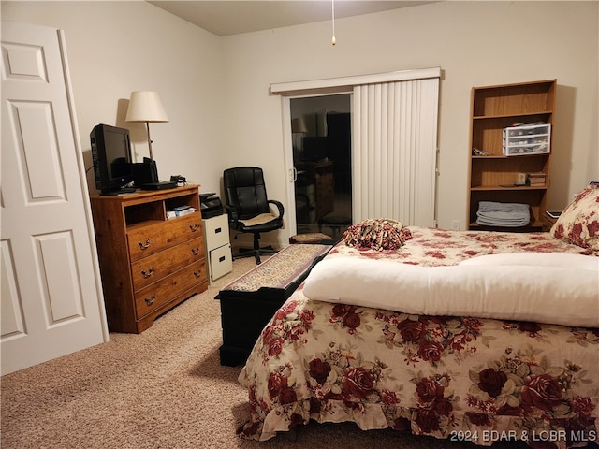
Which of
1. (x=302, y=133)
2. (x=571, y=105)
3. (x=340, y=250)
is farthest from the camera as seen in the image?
(x=302, y=133)

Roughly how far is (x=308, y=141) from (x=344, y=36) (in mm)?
1189

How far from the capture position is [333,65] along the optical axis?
4.04 metres

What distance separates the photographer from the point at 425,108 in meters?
3.75

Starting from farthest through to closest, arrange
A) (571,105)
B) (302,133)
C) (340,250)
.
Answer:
(302,133) → (571,105) → (340,250)

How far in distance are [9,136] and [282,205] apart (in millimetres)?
2716

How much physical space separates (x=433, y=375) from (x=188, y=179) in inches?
129

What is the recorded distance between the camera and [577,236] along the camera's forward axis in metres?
2.11

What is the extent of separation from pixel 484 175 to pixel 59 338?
12.6ft

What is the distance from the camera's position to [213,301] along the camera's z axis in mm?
3088

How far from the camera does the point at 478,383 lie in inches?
50.1

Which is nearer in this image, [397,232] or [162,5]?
[397,232]

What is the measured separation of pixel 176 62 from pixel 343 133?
1.93 meters

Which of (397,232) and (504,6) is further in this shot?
(504,6)

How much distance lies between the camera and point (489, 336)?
49.9 inches

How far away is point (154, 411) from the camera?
176cm

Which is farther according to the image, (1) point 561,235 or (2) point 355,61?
(2) point 355,61

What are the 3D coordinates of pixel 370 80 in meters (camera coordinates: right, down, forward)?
(0.74, -1.51, 3.86)

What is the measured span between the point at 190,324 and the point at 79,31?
2.31 m

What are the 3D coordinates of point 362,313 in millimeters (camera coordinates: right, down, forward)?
(245, 347, 1429)

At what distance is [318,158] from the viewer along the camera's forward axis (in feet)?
14.6

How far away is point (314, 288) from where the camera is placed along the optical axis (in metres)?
1.48

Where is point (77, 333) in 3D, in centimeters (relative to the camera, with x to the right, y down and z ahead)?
(-143, 70, 236)
